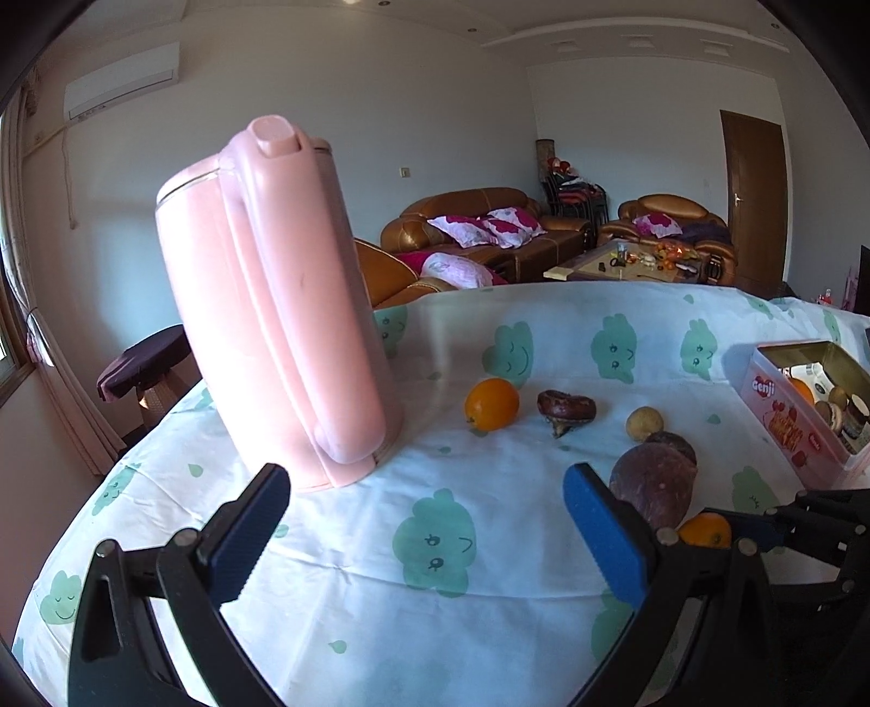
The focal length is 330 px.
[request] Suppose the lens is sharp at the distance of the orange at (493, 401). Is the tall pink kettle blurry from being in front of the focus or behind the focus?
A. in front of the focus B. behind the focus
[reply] A
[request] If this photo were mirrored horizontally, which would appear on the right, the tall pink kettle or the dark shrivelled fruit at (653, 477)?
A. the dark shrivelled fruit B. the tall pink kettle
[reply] B
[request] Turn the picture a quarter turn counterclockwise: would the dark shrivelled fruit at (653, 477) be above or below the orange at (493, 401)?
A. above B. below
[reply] A
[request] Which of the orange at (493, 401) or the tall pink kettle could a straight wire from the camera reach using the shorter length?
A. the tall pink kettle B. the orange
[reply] A
